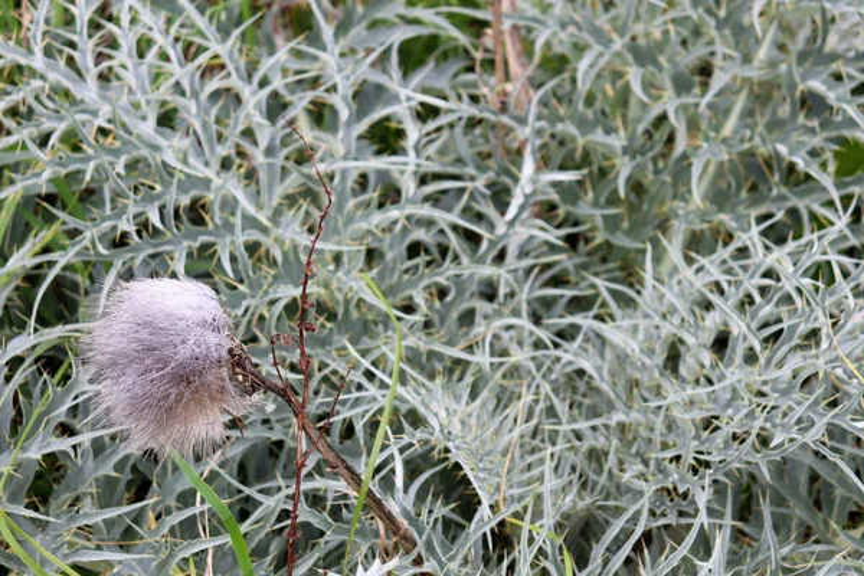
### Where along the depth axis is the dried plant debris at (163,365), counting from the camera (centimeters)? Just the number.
47.3

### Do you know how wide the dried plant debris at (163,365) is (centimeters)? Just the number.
5.8

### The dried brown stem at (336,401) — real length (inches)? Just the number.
1.0

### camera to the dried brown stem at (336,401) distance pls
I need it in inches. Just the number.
19.5

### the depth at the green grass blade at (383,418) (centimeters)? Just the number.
52.1

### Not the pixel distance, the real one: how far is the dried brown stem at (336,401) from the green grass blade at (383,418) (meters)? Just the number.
0.032

